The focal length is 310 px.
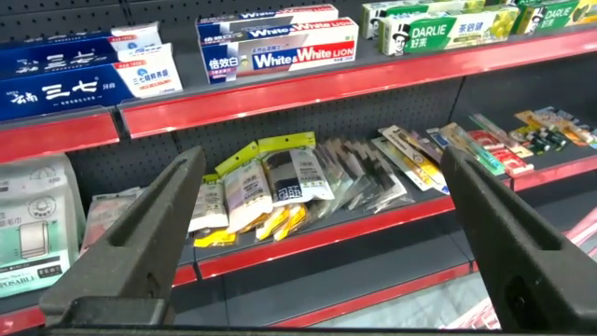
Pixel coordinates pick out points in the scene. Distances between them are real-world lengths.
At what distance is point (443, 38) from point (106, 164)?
2.564 ft

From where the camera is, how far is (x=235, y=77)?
1.412 ft

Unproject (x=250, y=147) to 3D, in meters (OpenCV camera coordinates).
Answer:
(-0.125, -0.057, 0.818)

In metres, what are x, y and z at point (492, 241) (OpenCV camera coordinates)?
(0.059, 0.022, 0.095)

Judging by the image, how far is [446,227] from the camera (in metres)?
1.118

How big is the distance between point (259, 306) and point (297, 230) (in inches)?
15.77

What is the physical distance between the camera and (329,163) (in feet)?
2.653

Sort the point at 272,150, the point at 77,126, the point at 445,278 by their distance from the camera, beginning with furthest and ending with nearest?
1. the point at 445,278
2. the point at 272,150
3. the point at 77,126

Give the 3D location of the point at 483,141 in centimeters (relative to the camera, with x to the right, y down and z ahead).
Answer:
(54.6, -8.1, 91.6)

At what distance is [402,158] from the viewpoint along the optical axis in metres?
0.863

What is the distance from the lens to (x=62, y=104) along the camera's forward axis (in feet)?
1.268

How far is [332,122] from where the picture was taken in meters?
0.877

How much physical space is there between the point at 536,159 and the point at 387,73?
0.675 metres

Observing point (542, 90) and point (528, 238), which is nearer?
point (528, 238)

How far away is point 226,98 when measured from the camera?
1.379 ft

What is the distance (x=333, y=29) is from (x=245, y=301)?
0.847 meters

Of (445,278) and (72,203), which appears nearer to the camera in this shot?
(72,203)

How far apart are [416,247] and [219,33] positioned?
0.933 metres

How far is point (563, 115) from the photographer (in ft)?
3.288

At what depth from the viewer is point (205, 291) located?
3.280 feet

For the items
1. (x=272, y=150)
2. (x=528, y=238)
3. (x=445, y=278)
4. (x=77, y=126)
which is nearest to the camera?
(x=528, y=238)

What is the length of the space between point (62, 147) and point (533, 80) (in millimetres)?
1220

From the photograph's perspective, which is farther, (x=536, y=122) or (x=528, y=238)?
(x=536, y=122)
